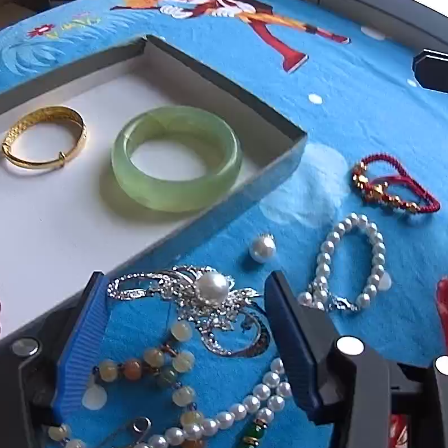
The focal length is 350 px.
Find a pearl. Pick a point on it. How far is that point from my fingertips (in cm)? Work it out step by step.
Where the fingertips would meet: at (187, 285), depth ≈ 13.1 cm
Pearl: at (212, 287), depth ≈ 11.4 cm
Forward = object depth - fingertip depth = 11.4 - 13.1 = -1.7 cm
Right of the fingertips ≈ 0.9 cm
Down from the fingertips ≈ -0.4 cm
Distance = √(forward² + right² + down²) = √((-1.7)² + 0.9² + (-0.4)²) = 2.0 cm
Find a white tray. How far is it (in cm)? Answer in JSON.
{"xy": [37, 231], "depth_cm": 18.6}
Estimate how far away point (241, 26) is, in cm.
37.2
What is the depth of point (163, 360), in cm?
14.1
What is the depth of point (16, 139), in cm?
23.4
